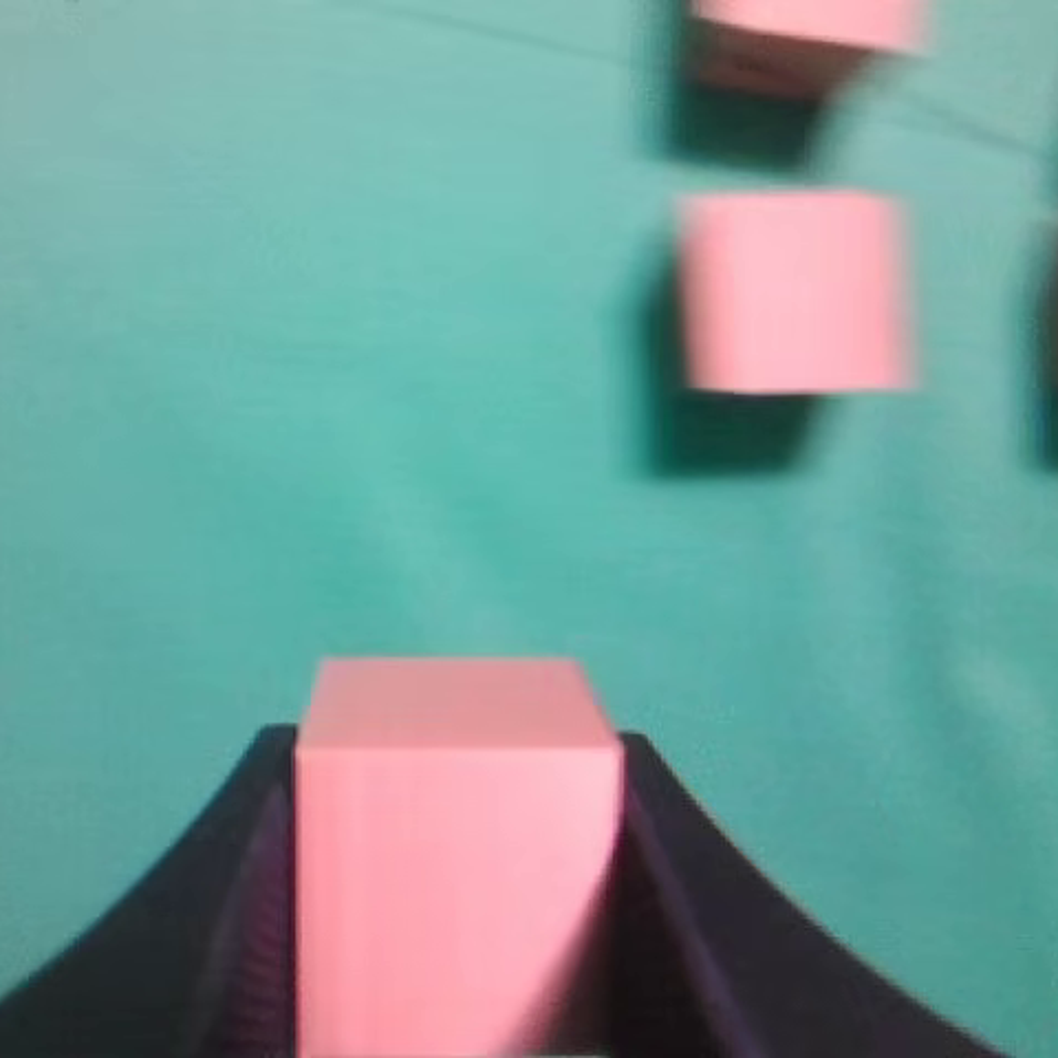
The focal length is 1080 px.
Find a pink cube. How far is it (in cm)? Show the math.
Pixel: (459, 783)
Endpoints: (296, 858), (611, 858)
Apparent size = 611 − 296 = 315 px
Physical size ≈ 2.9 cm
Distance from the camera = focal length × physical size ÷ apparent size = 1080 × 2.9 ÷ 315 = 9.9 cm
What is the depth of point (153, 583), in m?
0.21
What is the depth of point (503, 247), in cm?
21.0
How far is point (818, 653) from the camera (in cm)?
21.3
